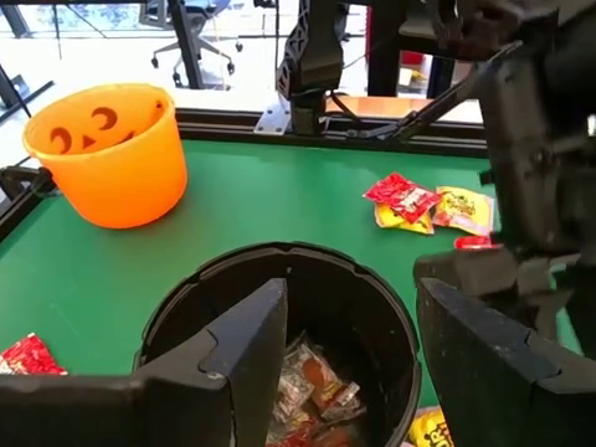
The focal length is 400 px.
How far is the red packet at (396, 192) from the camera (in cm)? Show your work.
Real span ≈ 7.5 cm
Edges: (378, 182), (428, 210)
Apparent span = √((428 - 378)² + (210 - 182)²) = 57 px
Depth = focal length × real span / apparent span = 400 × 7.5 / 57 = 52.6 cm
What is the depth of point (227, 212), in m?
0.536
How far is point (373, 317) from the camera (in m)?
0.297
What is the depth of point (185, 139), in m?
0.670
